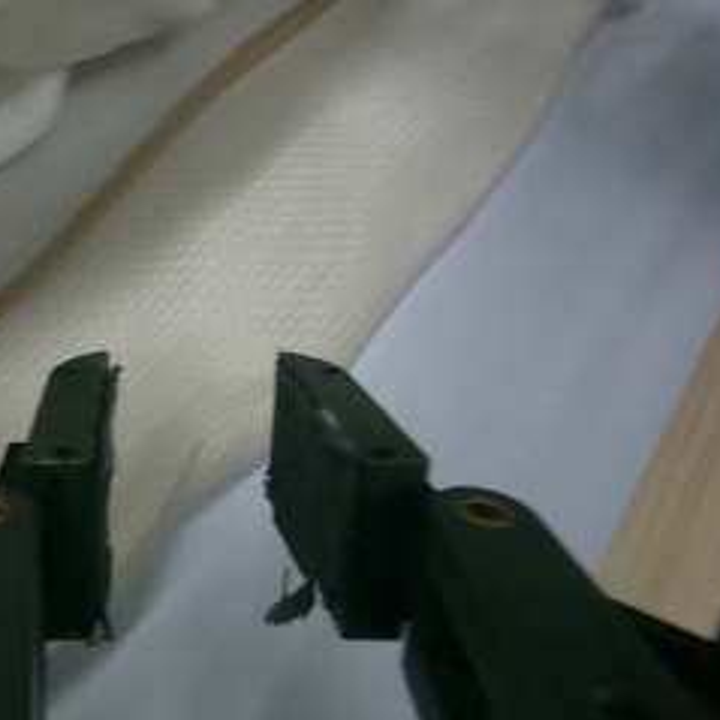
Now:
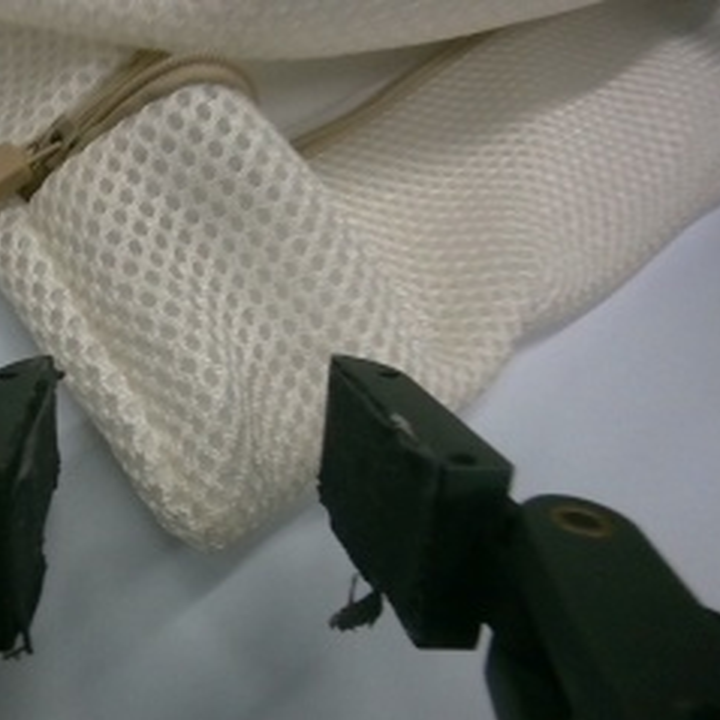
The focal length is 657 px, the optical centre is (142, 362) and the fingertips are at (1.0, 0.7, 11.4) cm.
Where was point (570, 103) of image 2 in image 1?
[249, 187]
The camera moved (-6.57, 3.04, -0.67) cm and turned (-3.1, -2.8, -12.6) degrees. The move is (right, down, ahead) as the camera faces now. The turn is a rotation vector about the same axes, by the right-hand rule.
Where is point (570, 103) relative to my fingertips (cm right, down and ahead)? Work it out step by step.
In image 1: (249, 187)
Lens distortion: small
Corrected for the turn = (249, 187) rotated by (3.1, 2.8, 12.6) degrees = (325, 179)
Parallax in x = 325 − 570 = -245 px
Pixels from centre = 325 − 142 = 183 px
Depth = (focal length × move right − pixels from centre × move ahead) / parallax = (657 × (-6.57) − 183 × (-0.67)) / (-245) = (-4316.49 − (-122.61)) / (-245) = -4193.88 / (-245) = 17.1 cm
Right of the camera ≈ 11.3 cm
Down from the camera ≈ -6.8 cm
From the fingertips = (right, down, depth) − fingertips = (11.3, -6.8, 17.1) − (1.0, 0.7, 11.4) = (10.3, -7.5, 5.7) cm
Between the fingers? no
